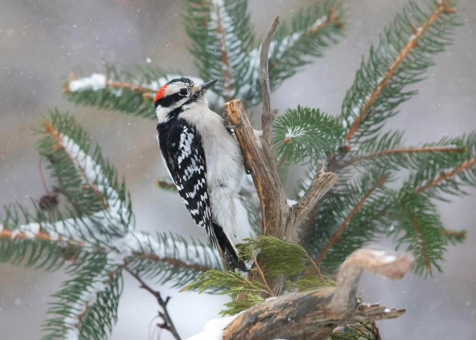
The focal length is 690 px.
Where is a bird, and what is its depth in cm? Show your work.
Pixel: (201, 162)
Endpoints: (174, 79), (235, 268)
Span in pixels = √((235 − 174)² + (268 − 79)²) = 199 px
Actual span ≈ 16.6 cm
Depth = focal length × actual span / span in pixels = 690 × 16.6 / 199 = 57.6 cm
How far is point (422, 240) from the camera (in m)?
0.472
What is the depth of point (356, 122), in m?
0.501
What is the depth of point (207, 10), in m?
0.509
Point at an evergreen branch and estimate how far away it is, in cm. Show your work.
Pixel: (125, 90)
Endpoints: (63, 90), (220, 96)
Span in pixels = √((220 − 63)² + (96 − 90)²) = 157 px
Actual span ≈ 11.9 cm
Depth = focal length × actual span / span in pixels = 690 × 11.9 / 157 = 52.3 cm
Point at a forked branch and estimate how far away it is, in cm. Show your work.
Pixel: (270, 175)
Endpoints: (274, 21), (279, 293)
Span in pixels = √((279 − 274)² + (293 − 21)²) = 272 px
Actual span ≈ 18.4 cm
Depth = focal length × actual span / span in pixels = 690 × 18.4 / 272 = 46.7 cm
